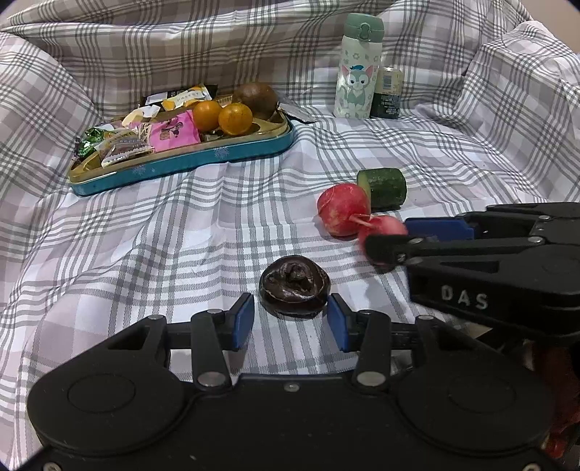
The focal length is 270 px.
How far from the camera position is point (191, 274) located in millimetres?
184

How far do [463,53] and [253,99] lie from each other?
1.352 feet

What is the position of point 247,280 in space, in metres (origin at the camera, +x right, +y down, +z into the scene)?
(-0.031, 0.030, 0.183)

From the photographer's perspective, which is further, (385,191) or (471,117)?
(471,117)

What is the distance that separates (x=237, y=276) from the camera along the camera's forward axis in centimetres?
18.5

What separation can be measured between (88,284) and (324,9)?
461 millimetres

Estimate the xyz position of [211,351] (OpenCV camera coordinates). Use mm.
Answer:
(-24, 34, 72)

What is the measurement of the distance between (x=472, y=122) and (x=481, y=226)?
1.228ft

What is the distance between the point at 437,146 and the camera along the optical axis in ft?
1.121

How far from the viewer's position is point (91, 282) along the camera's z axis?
14.7cm

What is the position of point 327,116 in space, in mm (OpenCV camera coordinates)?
(57, -199, 414)

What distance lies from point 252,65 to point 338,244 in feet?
1.217

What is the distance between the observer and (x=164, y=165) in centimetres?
27.0

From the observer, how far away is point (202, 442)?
0.130 ft

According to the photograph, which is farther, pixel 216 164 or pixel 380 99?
pixel 380 99

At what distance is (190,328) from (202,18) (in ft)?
1.486

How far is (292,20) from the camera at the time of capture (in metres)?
0.317

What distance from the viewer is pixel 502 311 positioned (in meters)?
0.070

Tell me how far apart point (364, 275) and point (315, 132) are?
0.718 feet

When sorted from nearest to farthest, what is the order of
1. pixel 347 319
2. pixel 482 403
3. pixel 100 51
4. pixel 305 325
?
pixel 482 403, pixel 347 319, pixel 305 325, pixel 100 51

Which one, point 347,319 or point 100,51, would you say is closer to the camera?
point 347,319

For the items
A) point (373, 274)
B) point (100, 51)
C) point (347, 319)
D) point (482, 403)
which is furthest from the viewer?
point (100, 51)

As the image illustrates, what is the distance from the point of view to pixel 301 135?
12.46 inches
